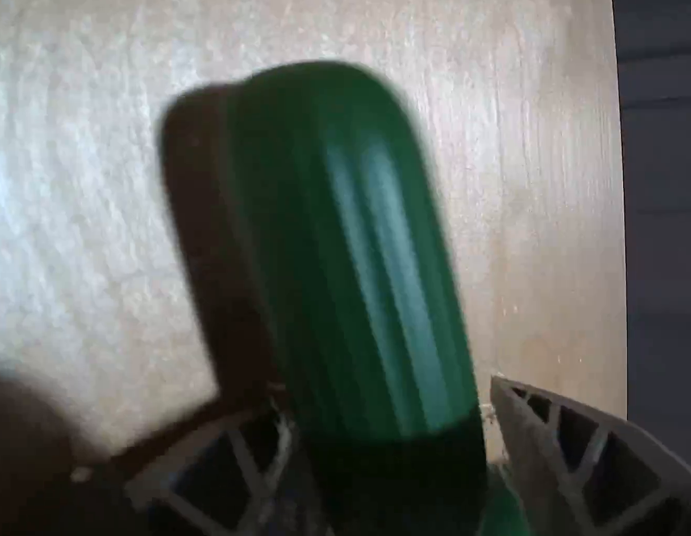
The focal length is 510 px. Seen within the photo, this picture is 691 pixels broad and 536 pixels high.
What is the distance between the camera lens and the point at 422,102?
0.464 feet

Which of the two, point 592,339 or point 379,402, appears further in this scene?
point 592,339

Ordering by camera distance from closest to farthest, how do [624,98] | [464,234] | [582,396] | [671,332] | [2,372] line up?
1. [2,372]
2. [464,234]
3. [582,396]
4. [624,98]
5. [671,332]

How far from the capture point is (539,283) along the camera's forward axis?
21.7 cm

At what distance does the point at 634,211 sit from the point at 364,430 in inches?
38.06

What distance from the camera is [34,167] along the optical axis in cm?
7.2

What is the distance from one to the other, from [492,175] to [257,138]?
11.9cm

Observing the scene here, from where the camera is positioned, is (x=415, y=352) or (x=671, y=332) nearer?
(x=415, y=352)

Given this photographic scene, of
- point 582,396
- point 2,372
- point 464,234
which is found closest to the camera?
point 2,372

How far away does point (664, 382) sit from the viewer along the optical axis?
3.080 feet

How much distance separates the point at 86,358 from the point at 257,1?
0.234 ft

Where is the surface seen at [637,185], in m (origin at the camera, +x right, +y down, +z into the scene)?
(0.539, -0.152, 0.862)

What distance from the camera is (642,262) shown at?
2.948 feet

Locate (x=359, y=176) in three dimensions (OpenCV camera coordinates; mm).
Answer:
(2, -14, 76)

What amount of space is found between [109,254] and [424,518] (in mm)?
72

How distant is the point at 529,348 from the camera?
21.0 centimetres

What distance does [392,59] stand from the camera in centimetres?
13.0

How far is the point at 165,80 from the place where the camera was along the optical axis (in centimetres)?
8.5

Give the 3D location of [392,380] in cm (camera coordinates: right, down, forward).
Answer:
(0.7, 1.9, 8.5)

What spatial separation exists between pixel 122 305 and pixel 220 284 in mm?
18

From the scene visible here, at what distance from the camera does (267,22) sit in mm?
99

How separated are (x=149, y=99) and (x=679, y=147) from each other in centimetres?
95.9

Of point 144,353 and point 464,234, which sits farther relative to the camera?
point 464,234
